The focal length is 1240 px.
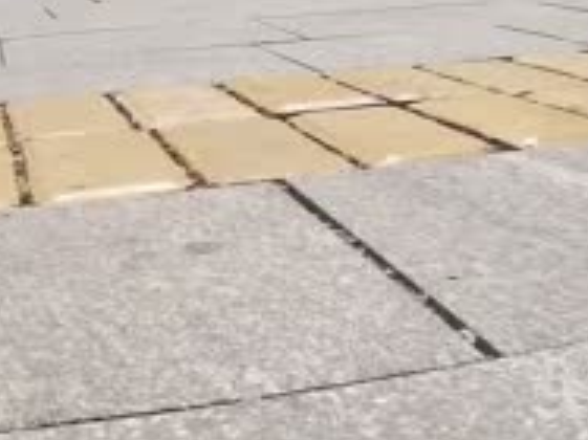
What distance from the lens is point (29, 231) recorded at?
1884 mm

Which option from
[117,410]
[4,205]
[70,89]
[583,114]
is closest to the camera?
[117,410]

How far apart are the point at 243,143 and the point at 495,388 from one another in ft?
4.14

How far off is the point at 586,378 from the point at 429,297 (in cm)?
28

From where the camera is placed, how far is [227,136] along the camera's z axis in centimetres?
254

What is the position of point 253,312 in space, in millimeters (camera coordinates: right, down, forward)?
(-51, 112, 1518)

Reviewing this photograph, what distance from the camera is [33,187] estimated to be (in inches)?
85.3

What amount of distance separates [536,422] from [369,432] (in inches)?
6.2

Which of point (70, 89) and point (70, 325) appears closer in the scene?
point (70, 325)

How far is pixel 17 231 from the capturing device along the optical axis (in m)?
1.89

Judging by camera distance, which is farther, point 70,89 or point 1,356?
point 70,89

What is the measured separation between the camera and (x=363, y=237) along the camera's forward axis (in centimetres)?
181

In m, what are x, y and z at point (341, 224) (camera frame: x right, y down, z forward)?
(0.07, 0.01, 1.87)

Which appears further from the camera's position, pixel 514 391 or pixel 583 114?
pixel 583 114

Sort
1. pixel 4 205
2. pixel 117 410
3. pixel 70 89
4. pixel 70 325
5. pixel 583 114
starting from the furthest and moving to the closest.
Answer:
pixel 70 89 > pixel 583 114 > pixel 4 205 > pixel 70 325 > pixel 117 410

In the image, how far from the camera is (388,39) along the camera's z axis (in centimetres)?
407

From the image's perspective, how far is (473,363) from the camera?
1.35 m

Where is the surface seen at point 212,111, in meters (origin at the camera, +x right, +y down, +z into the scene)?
(-0.19, -0.25, 2.84)

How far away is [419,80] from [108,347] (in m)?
1.92

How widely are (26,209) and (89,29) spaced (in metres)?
2.96

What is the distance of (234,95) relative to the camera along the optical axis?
3.06 metres

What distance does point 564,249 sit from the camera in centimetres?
174

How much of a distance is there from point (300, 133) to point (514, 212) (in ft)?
2.31
